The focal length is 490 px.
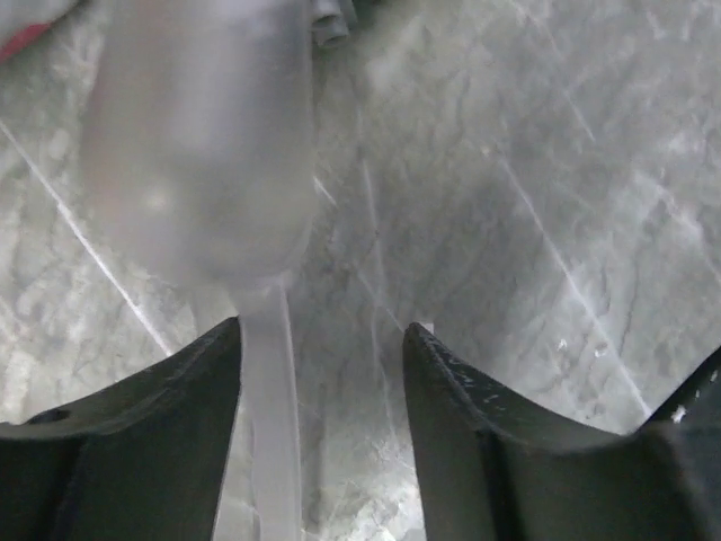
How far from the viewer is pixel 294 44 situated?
0.13 meters

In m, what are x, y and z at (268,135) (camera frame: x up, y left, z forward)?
(0.036, 0.025, 0.131)

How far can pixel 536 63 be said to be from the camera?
5.49 inches

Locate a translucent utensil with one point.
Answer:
(205, 147)

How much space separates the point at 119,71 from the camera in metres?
0.13

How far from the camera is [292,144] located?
0.452 ft

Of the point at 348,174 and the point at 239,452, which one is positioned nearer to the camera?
the point at 348,174

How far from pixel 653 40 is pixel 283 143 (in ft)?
0.35

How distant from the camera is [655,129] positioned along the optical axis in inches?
5.50

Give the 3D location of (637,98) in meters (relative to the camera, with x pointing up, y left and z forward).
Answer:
(0.048, -0.078, 0.139)

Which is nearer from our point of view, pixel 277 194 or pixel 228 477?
pixel 277 194

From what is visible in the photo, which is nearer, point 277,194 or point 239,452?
point 277,194

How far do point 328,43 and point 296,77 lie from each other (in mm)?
19

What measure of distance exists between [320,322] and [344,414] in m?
0.03

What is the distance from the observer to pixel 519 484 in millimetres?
52

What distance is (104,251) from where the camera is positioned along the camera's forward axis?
0.16m

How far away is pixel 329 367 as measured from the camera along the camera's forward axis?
0.531 feet

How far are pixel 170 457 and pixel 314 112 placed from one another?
0.10 meters
